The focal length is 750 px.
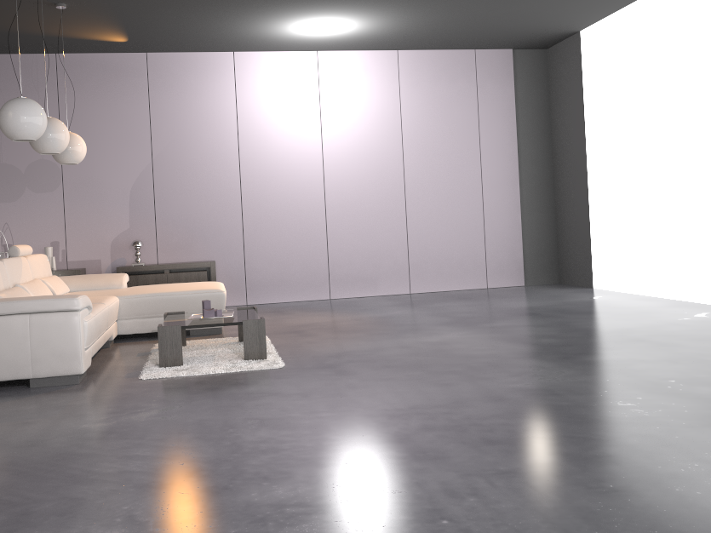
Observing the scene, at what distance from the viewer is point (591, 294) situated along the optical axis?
27.0 feet

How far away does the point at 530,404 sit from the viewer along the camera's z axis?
3557mm

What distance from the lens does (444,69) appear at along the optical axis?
365 inches

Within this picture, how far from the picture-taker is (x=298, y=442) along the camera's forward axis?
10.2ft

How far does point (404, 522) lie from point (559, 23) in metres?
7.29

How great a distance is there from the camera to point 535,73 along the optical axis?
9.54 m

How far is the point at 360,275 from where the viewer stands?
9.19 m

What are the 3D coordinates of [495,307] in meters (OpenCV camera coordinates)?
(1.37, 0.40, 7.43)

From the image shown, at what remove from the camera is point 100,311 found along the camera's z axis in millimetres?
5221

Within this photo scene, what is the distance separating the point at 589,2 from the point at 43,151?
5387mm

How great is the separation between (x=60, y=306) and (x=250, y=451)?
6.80 feet

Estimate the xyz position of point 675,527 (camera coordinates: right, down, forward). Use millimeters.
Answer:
(875, 712, 2114)

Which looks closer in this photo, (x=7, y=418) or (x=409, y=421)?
(x=409, y=421)

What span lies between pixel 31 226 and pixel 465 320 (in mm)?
5038

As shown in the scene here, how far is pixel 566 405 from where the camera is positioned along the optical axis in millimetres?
3493

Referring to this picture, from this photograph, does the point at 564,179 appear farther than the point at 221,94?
Yes

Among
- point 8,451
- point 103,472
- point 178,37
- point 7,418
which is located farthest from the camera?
point 178,37

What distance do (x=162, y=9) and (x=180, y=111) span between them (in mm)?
1837

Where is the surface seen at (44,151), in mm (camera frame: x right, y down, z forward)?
(-2408, -887, 5767)

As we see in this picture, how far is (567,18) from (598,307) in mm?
3251

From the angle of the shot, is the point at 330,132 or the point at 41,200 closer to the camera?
the point at 41,200

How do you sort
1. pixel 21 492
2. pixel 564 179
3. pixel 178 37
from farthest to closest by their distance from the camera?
pixel 564 179 → pixel 178 37 → pixel 21 492

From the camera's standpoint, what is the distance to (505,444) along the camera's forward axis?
2.95 meters
